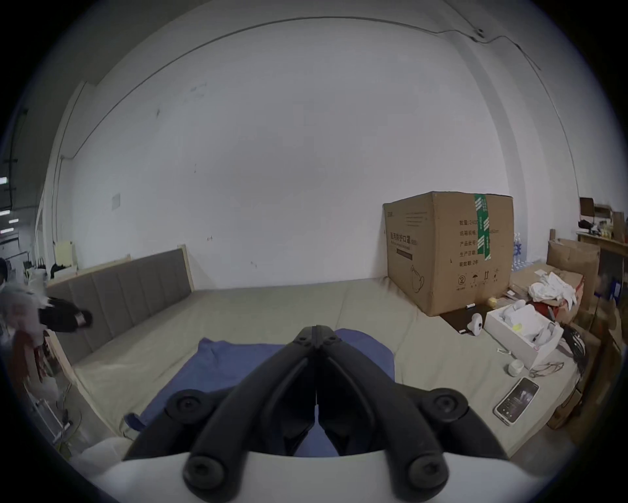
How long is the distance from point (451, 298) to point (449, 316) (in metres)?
0.07

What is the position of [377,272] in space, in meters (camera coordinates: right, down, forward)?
(0.441, 0.145, 1.239)

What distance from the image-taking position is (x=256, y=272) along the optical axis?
1279 millimetres

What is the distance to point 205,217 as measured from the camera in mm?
1234

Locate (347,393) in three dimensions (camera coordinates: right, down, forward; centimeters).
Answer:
(1.4, 5.8, 6.1)

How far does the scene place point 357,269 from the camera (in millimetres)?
1241

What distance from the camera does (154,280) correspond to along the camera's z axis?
886 millimetres

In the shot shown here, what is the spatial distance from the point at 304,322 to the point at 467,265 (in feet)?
2.39

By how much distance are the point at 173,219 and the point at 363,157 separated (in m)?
1.55

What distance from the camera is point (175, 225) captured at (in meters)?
1.25

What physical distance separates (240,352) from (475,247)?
981 millimetres

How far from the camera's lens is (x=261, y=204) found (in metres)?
1.20

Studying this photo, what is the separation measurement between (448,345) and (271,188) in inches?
49.43

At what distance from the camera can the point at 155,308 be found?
848 mm

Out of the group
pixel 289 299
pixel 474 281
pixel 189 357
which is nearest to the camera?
pixel 189 357

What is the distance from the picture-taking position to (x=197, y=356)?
50.4cm

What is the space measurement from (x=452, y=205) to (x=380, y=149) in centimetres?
75.0

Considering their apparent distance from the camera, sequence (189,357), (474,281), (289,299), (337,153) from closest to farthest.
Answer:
(189,357) → (474,281) → (289,299) → (337,153)

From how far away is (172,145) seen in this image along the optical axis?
1.15 m

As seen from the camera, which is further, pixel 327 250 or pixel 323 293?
pixel 327 250

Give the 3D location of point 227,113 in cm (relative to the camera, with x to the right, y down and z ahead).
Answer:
(-68.3, -109.5, 109.6)

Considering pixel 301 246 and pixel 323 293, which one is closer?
pixel 323 293

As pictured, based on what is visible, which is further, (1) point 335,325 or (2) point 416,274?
(2) point 416,274
